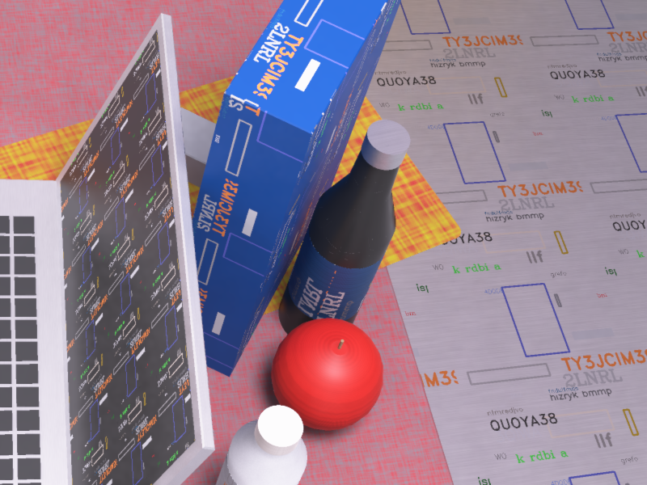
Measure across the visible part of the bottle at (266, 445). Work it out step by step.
Real size ≈ 4.9 cm
Edge pixels: (230, 445), (304, 445)
Apparent size = 304 − 230 = 74 px
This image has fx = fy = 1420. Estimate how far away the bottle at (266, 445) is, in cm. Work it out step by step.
Depth = focal length × real size / apparent size = 1420 × 4.9 / 74 = 94.0 cm
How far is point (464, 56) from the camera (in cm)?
263.1
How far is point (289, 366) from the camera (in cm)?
103.6
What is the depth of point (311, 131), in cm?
85.2
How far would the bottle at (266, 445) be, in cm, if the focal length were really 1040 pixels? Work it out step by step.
Depth = focal length × real size / apparent size = 1040 × 4.9 / 74 = 68.9 cm
